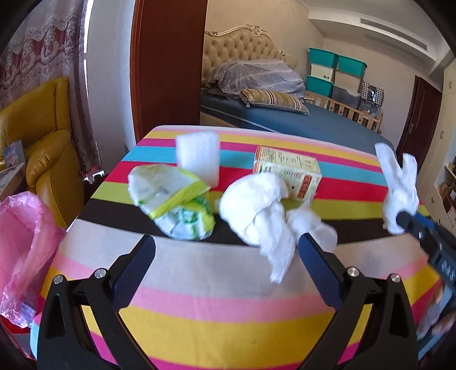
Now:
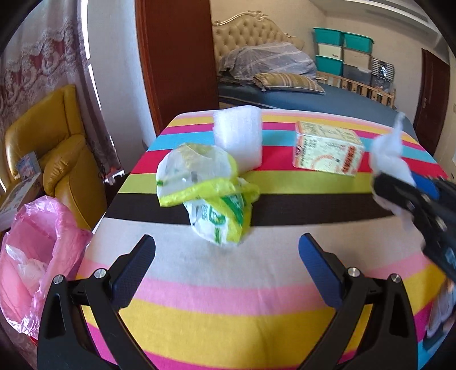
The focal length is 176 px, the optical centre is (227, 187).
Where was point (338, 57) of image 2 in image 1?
[329, 79]
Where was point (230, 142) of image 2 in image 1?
[189, 165]
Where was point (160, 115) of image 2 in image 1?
[141, 123]
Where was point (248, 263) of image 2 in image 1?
[189, 273]
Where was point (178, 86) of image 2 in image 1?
[162, 96]
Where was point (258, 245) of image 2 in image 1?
[201, 259]
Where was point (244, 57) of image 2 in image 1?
[234, 71]
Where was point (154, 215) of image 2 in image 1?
[119, 222]
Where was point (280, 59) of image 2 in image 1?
[269, 77]
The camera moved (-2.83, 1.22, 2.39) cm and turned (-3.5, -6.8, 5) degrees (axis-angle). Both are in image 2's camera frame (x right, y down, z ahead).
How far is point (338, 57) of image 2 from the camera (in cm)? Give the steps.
Same point in image 1: (329, 79)
Lens distortion: too large to triangulate
Depth by eye ≈ 204.7 cm
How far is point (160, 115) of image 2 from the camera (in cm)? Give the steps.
Same point in image 1: (141, 123)
Lens distortion: too large to triangulate
Depth by eye ≈ 54.5 cm
